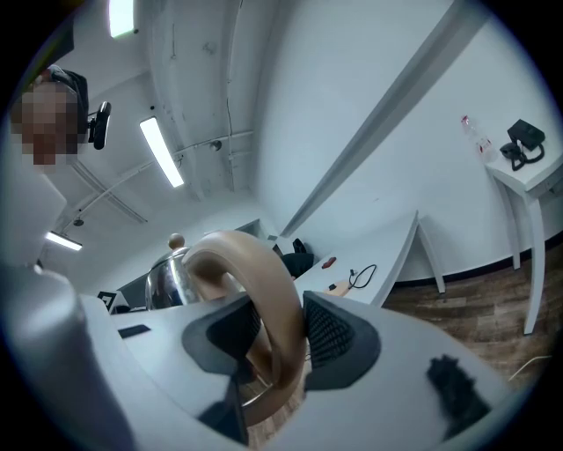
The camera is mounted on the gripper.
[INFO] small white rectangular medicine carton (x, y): No small white rectangular medicine carton visible
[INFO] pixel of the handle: x=251, y=273
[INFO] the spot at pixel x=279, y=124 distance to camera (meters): 1.4
